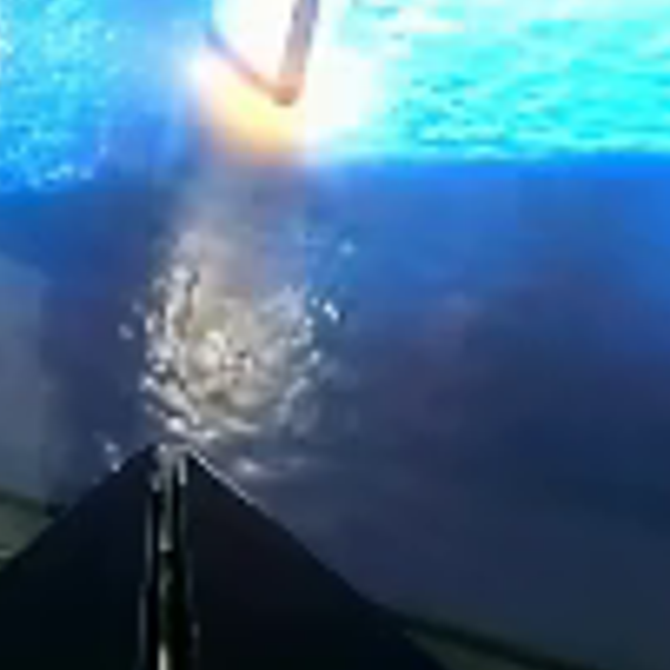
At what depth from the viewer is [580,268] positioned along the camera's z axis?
0.366 m

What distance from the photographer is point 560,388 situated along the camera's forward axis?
367 millimetres

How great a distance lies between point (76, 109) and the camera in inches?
17.30

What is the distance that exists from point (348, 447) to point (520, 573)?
0.054 m

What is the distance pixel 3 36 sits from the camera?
0.454 m

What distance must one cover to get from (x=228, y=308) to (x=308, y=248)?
29mm

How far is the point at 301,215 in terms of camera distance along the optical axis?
0.401 meters

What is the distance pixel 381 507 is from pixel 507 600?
0.128 ft

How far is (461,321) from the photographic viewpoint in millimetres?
380

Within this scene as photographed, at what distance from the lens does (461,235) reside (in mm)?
380

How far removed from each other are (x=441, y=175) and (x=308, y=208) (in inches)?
1.50

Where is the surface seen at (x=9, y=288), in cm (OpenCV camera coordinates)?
(-9.7, -1.4, 45.0)

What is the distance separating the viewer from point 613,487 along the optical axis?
0.362 metres

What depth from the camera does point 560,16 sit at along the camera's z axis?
14.50 inches

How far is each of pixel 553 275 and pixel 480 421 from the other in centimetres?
4.0

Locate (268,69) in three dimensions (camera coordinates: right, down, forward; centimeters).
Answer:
(-1.8, -7.1, 40.7)

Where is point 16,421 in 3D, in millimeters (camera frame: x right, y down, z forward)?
(-95, 26, 447)

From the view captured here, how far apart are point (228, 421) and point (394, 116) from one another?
0.093 metres
